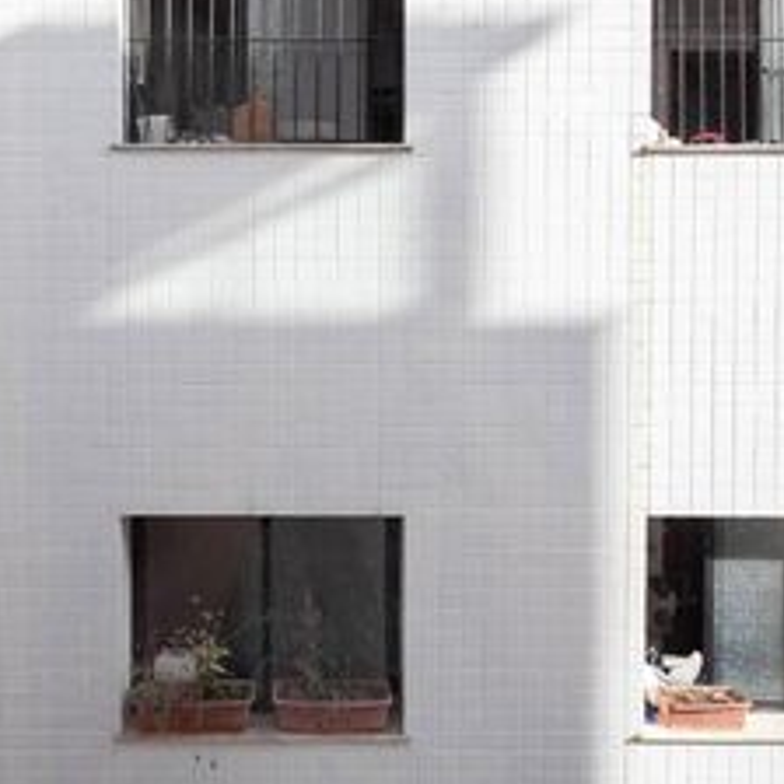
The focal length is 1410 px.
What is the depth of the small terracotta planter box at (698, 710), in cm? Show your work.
Edges: (658, 706), (751, 708)
Actual size ≈ 35.3 cm
Apparent size = √((751 - 658)² + (708 - 706)²) = 93 px
Distance = focal length · actual size / apparent size = 1410 · 35.3 / 93 = 535.2 cm
